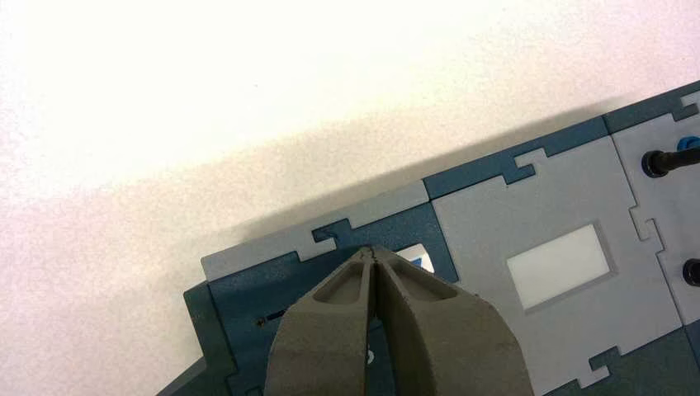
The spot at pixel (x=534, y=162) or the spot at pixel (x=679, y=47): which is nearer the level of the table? The spot at pixel (x=679, y=47).
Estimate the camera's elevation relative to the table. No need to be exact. 236 millimeters.
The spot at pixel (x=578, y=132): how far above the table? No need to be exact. 85 millimeters.
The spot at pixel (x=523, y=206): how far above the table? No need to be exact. 86 millimeters.
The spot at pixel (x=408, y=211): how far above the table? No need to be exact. 86 millimeters.
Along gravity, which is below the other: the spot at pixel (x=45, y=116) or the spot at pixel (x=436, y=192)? The spot at pixel (x=45, y=116).
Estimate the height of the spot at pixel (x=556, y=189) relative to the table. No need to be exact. 86 millimeters.
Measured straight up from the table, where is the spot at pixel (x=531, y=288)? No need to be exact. 86 millimeters.
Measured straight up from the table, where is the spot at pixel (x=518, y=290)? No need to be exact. 86 millimeters.
